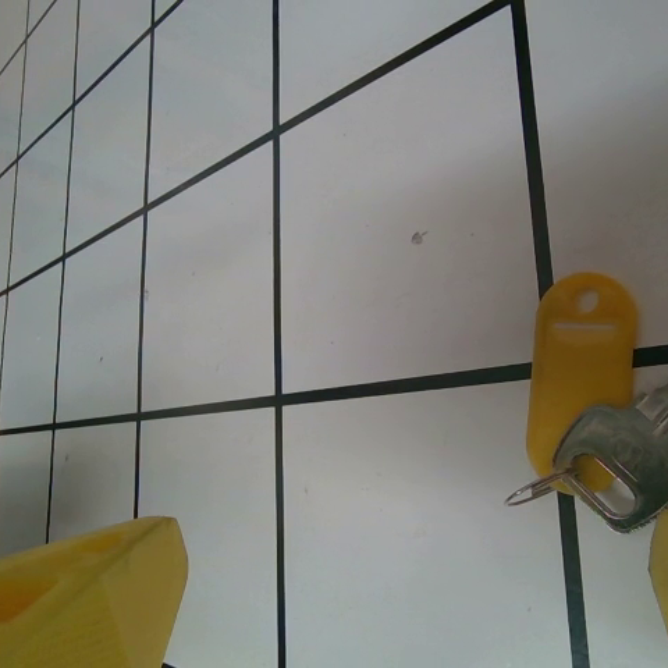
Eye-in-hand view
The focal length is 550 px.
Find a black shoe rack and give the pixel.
not in the image
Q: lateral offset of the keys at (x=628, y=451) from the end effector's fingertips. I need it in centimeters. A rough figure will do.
right 4 cm
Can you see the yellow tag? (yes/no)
yes
